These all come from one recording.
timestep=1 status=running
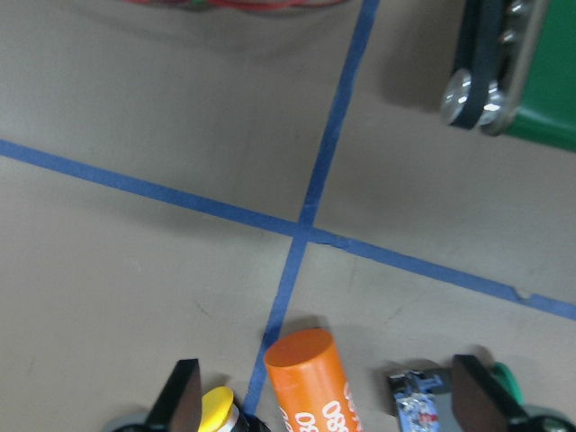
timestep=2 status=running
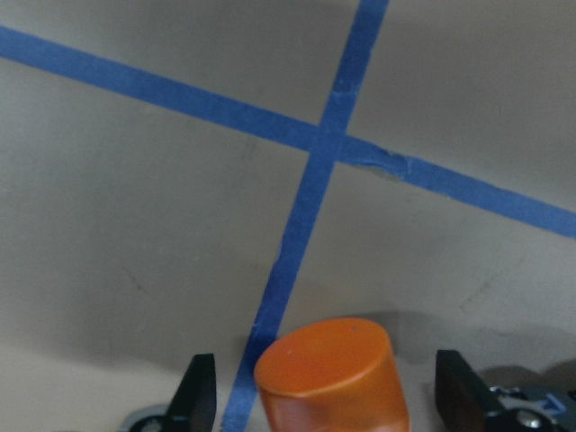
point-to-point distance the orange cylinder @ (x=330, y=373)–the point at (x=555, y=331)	4.0 inches
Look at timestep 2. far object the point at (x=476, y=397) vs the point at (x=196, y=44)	the point at (x=196, y=44)
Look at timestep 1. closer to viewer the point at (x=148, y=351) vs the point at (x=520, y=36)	the point at (x=520, y=36)
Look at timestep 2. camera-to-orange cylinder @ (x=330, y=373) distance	5.5 inches
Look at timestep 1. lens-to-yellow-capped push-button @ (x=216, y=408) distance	10.5 inches
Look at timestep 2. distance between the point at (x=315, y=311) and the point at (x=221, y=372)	1.7 inches
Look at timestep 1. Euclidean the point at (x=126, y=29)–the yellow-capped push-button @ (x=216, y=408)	9.4 inches
